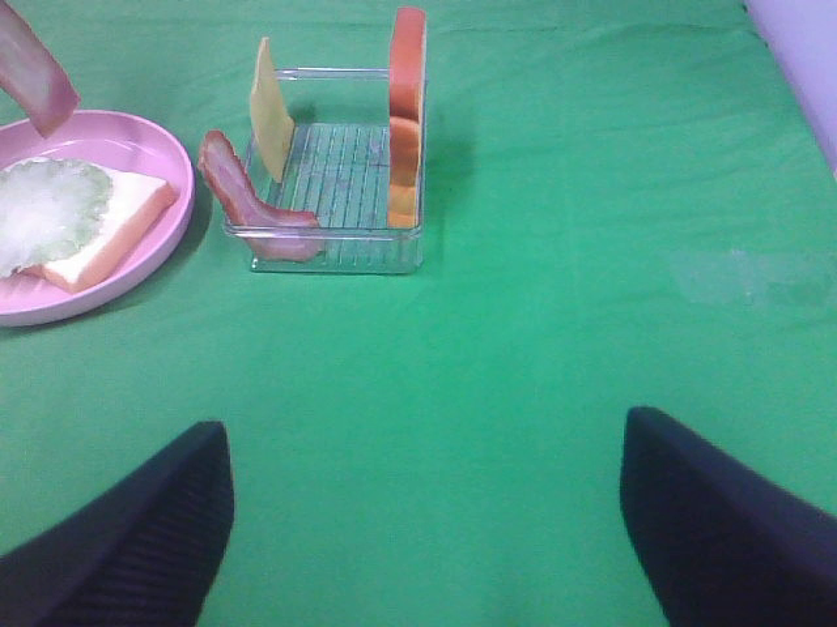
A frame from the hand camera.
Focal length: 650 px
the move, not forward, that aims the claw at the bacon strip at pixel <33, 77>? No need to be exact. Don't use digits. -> twenty-five centimetres to the left and five centimetres up
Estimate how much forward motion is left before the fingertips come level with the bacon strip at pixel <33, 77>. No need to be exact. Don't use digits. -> thirty-six centimetres
